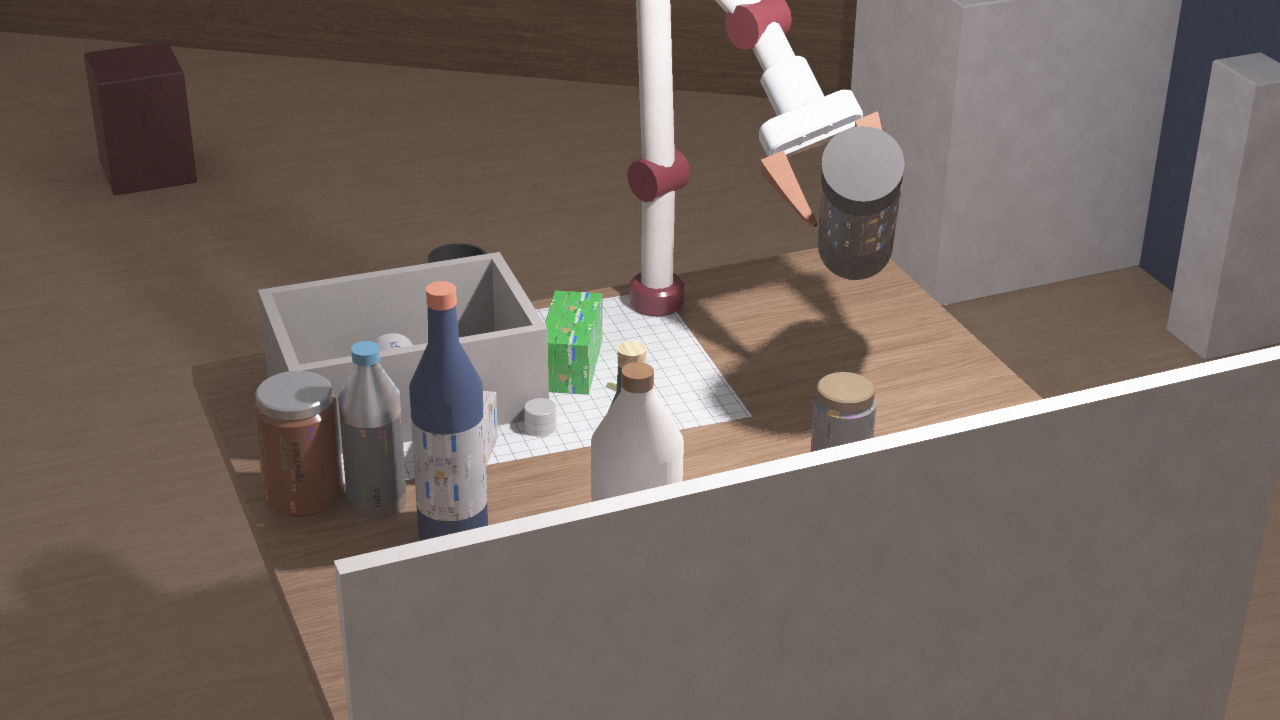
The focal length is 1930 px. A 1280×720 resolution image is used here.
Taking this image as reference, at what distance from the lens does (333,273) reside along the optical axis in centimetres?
424.9

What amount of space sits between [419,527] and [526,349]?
0.894 ft

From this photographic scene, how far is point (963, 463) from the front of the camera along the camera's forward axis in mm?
1783

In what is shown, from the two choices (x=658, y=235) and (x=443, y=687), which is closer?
(x=443, y=687)

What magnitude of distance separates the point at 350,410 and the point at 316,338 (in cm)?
32.6

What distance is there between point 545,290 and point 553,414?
6.413 feet

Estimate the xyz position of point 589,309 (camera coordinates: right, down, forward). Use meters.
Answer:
(-0.062, -0.062, 2.374)

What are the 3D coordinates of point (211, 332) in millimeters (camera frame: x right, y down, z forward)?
(-894, -57, 4025)

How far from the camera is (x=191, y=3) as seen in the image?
17.349 ft

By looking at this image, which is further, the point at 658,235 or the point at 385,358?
the point at 658,235

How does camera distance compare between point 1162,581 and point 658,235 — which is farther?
point 658,235

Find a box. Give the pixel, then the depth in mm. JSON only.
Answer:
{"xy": [573, 340], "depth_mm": 2309}

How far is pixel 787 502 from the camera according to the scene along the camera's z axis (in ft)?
5.652

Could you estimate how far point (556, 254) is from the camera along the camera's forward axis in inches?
170.62

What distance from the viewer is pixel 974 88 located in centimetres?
389.2

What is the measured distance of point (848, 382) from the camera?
2082 millimetres

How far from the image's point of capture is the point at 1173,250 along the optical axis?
13.682 ft

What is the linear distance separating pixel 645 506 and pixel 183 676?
1.654 meters
